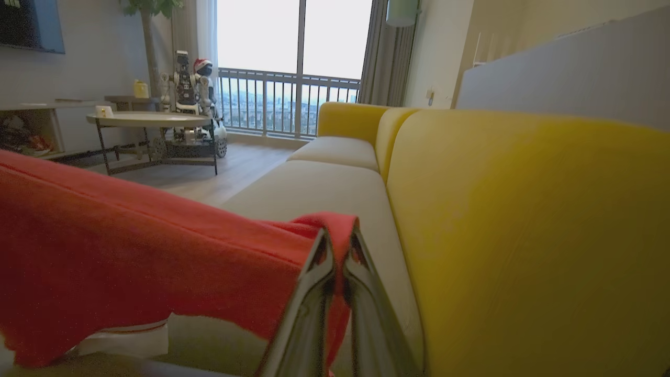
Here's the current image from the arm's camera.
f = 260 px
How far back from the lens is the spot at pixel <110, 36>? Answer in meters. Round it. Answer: 2.4 meters
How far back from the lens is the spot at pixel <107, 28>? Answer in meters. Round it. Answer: 2.3 meters
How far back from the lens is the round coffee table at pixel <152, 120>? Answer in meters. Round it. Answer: 1.7 meters
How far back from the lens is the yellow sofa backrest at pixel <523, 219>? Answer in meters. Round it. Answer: 0.3 meters
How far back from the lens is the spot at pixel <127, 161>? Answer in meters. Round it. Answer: 2.3 meters
